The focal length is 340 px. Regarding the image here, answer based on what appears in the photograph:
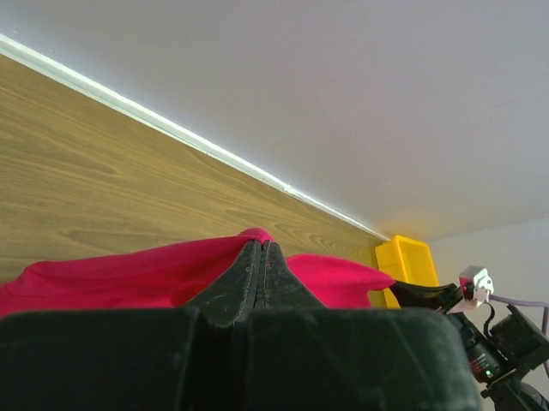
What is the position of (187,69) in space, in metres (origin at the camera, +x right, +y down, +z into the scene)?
(-0.091, -0.144, 0.340)

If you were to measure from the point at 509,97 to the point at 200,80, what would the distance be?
36.8 cm

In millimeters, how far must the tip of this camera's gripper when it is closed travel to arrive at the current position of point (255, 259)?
33

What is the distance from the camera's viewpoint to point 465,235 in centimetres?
91.0

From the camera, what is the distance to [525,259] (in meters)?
0.812

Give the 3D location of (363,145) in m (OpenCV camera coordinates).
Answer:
(0.126, -0.094, 0.489)

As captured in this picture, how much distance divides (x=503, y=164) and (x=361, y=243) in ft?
0.998

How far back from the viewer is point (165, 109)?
0.390 metres

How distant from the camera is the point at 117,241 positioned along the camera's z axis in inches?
12.34

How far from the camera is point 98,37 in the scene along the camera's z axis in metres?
0.299

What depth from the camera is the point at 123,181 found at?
1.107 ft

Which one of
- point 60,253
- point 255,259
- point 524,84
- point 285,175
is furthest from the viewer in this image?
point 285,175

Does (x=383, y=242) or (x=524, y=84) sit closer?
(x=524, y=84)

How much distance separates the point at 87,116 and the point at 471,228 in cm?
88.3

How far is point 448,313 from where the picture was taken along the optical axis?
0.536 metres

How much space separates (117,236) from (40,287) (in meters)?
0.084

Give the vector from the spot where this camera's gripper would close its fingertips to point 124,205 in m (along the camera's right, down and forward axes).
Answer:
(-0.144, -0.021, 0.181)

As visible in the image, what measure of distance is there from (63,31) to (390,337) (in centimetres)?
36.9

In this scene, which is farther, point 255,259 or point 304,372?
point 255,259

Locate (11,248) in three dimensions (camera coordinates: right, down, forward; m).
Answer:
(-0.199, 0.029, 0.249)

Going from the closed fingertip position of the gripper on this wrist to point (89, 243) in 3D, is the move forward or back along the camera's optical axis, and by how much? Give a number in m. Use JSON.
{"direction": "forward", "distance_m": 0.144}

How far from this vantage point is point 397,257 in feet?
2.406

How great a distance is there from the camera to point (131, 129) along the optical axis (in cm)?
36.2

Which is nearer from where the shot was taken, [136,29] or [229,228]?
[136,29]

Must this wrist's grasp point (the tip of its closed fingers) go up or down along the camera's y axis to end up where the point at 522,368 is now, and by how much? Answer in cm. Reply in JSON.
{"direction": "down", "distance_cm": 21.7}

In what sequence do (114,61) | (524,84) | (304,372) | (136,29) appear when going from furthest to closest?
1. (524,84)
2. (114,61)
3. (136,29)
4. (304,372)

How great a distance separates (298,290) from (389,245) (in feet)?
2.340
